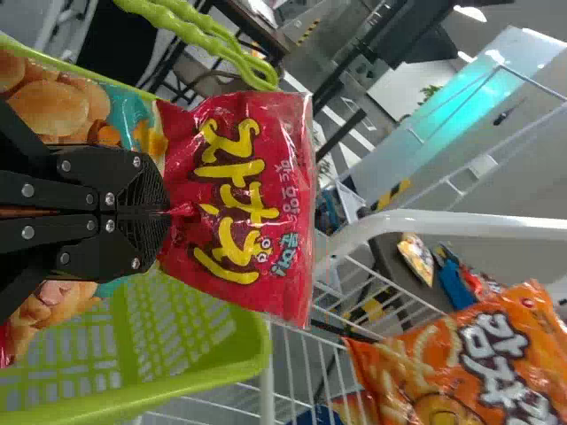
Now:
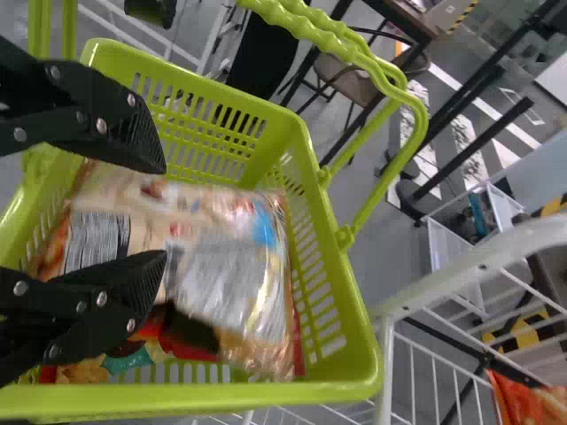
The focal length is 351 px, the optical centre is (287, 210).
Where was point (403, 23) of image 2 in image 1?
[258, 36]
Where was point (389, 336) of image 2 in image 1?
[268, 320]
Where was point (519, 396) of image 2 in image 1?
[365, 351]
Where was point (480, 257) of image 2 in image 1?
[334, 246]
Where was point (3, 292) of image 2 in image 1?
on the gripper
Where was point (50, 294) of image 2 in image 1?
on the gripper
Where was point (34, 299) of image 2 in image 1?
on the gripper
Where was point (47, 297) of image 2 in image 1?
on the gripper
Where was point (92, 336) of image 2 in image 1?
on the gripper
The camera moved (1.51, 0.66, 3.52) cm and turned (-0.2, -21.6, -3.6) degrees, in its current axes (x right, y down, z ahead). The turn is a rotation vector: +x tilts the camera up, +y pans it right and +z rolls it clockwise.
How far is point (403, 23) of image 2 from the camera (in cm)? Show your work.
Match in image 1: (258, 36)
Lens distortion: small
Without the rotation = (258, 36) rotated by (0.2, 21.6, 3.6) degrees = (405, 29)
Disparity in y = 29 - 23 = 6 px, too small to triangulate
Estimated depth ≈ 116.6 cm
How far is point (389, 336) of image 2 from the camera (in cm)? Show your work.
Match in image 1: (268, 320)
Lens distortion: small
Without the rotation = (268, 320) rotated by (0.2, 21.6, 3.6) degrees = (397, 327)
Disparity in y = 327 - 336 = -9 px, too small to triangulate
Estimated depth ≈ 28.6 cm
